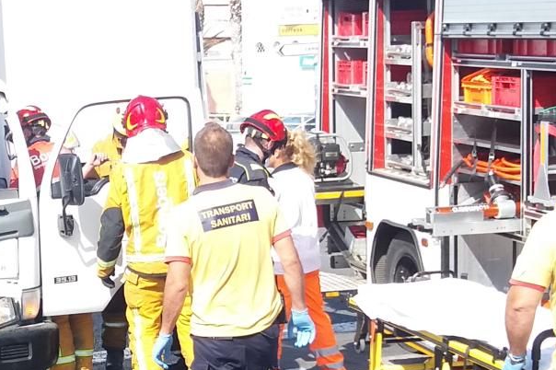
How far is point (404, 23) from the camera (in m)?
8.969
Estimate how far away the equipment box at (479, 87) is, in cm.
789.5
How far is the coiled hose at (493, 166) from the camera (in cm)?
766.4
